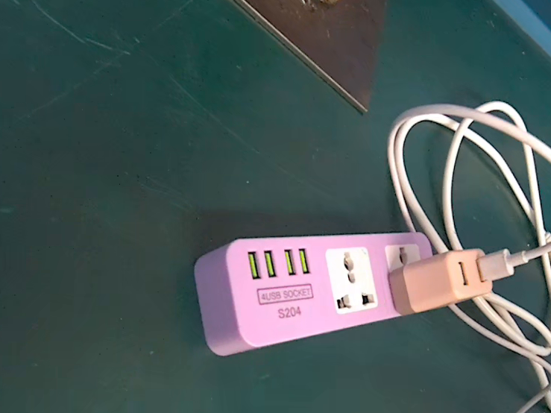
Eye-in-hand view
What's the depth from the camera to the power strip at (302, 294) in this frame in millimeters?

247

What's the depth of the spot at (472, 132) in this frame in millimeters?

433

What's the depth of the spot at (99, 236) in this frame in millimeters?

232

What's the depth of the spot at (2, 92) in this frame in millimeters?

230

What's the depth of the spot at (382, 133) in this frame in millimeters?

369

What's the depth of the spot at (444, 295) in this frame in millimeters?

259

